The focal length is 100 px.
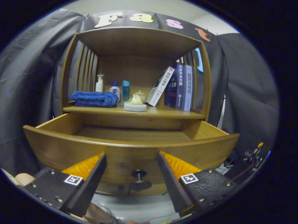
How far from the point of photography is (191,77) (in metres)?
0.433

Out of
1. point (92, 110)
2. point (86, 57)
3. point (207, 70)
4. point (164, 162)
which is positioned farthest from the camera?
point (86, 57)

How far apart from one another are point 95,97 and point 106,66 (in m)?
0.390

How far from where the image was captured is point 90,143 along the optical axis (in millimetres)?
126

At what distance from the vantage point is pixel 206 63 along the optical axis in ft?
1.020

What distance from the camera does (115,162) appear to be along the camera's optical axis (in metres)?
0.137

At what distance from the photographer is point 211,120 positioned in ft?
2.959

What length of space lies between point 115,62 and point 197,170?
28.40 inches

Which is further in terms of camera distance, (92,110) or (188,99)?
(188,99)

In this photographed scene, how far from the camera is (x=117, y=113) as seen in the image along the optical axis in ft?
0.965

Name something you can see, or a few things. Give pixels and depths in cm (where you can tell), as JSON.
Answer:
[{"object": "small dark knob", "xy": [140, 179]}, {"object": "wooden cabinet", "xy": [134, 71], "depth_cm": 61.2}, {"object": "pale lidded dish", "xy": [142, 97]}, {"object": "countertop", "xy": [167, 112]}, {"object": "folded blue towel", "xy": [95, 99], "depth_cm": 32.2}]

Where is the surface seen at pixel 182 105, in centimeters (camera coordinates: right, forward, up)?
(16.5, 48.1, 4.0)

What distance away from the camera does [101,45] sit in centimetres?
39.0

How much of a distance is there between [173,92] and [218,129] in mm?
315

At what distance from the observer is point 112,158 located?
5.31 inches

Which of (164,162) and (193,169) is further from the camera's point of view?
(164,162)

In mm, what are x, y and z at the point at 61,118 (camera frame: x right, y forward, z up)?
(-268, 227, -21)

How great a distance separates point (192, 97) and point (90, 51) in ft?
1.981
